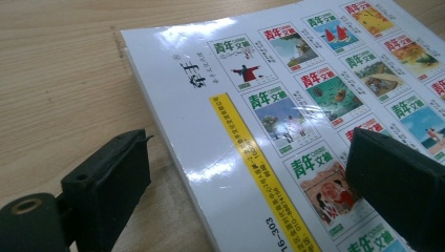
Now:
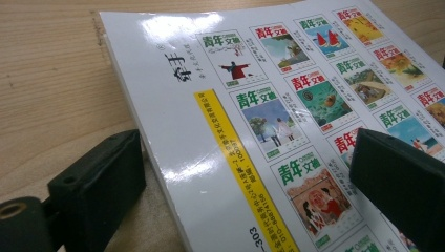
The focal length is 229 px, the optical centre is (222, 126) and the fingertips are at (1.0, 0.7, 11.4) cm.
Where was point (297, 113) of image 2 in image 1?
[307, 110]
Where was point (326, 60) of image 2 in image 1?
[336, 55]
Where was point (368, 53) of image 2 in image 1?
[379, 45]
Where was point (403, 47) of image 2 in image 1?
[416, 36]
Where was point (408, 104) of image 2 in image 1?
[422, 94]
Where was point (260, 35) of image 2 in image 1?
[269, 36]
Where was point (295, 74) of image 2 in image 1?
[304, 71]
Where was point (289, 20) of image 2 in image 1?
[296, 19]
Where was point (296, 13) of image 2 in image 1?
[303, 11]
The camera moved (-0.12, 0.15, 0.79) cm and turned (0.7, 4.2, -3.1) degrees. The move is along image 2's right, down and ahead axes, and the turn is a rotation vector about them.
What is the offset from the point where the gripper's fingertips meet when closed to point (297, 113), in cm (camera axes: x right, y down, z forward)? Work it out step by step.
Match in image 1: (307, 110)
Lens distortion: small
Without the rotation = (307, 110) rotated by (-0.7, -4.2, 3.1) degrees = (289, 117)
Disparity in x = 289 - 297 = -8 px, too small to triangulate
Depth: about 10.7 cm
Right of the camera = (x - centre x) * depth / focal length = (297 - 222) * 10.7 / 229 = 3.5 cm
Down from the camera = (y - centre y) * depth / focal length = (113 - 126) * 10.7 / 229 = -0.6 cm
From the fingertips = (right, down, depth) - fingertips = (3.5, -0.6, 10.7) - (1.0, 0.7, 11.4) = (2.5, -1.3, -0.7) cm
Is that point where the fingertips would close? maybe
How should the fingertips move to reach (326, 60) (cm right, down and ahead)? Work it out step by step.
Match in image 1: (336, 55)
Lens distortion: small
Without the rotation = (336, 55) rotated by (-0.7, -4.2, 3.1) degrees = (319, 66)
Disparity in x = 319 - 326 = -7 px, too small to triangulate
Depth: about 12.9 cm
Right of the camera = (x - centre x) * depth / focal length = (326 - 222) * 12.9 / 229 = 5.9 cm
Down from the camera = (y - centre y) * depth / focal length = (60 - 126) * 12.9 / 229 = -3.7 cm
From the fingertips = (right, down, depth) - fingertips = (5.9, -3.7, 12.9) - (1.0, 0.7, 11.4) = (4.9, -4.4, 1.5) cm
Is that point where the fingertips would close? no
